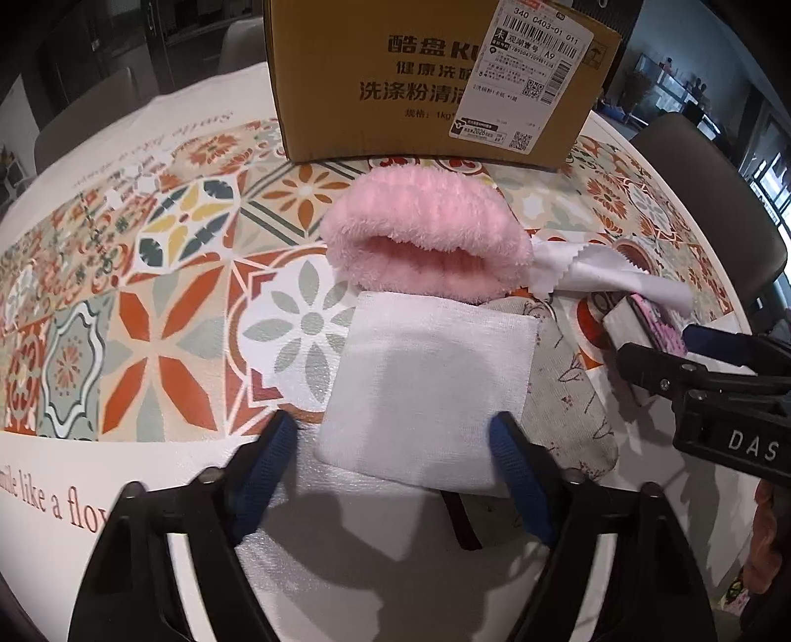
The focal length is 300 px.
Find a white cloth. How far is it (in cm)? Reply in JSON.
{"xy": [426, 369], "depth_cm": 11.9}
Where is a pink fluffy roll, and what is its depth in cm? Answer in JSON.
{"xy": [413, 228], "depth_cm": 10.6}
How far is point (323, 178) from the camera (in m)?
0.181
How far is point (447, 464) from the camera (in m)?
0.107
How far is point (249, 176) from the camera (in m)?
0.181
